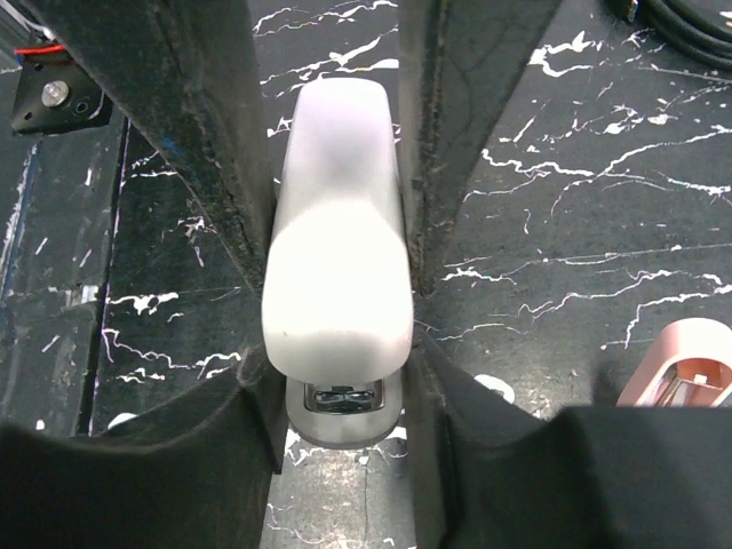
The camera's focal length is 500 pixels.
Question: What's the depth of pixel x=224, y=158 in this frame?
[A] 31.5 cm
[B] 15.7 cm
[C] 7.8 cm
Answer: [C] 7.8 cm

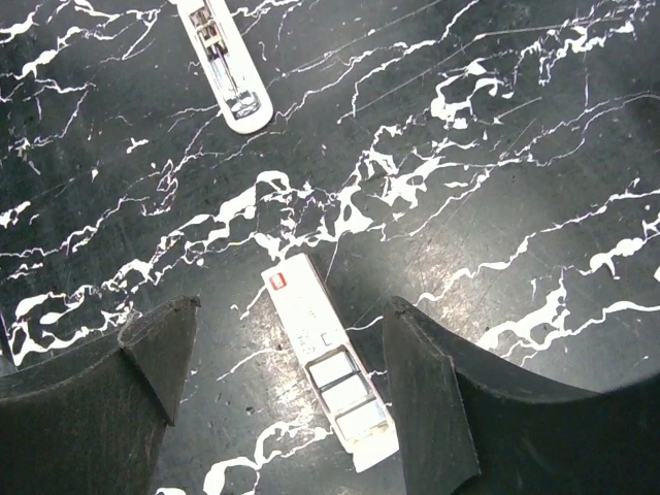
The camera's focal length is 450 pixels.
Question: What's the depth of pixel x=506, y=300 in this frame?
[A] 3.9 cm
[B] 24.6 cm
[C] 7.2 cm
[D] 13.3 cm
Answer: [B] 24.6 cm

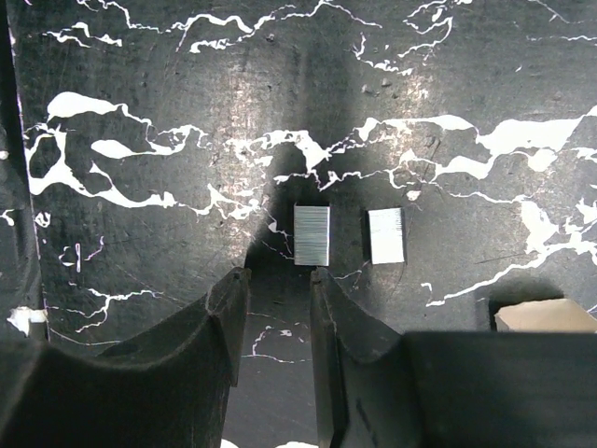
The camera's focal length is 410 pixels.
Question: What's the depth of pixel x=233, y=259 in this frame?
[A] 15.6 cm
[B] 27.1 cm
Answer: [A] 15.6 cm

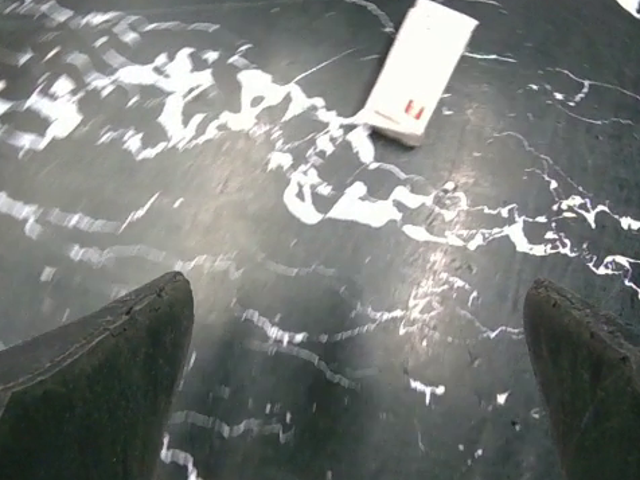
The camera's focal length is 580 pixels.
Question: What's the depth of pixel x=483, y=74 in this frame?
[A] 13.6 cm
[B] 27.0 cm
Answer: [B] 27.0 cm

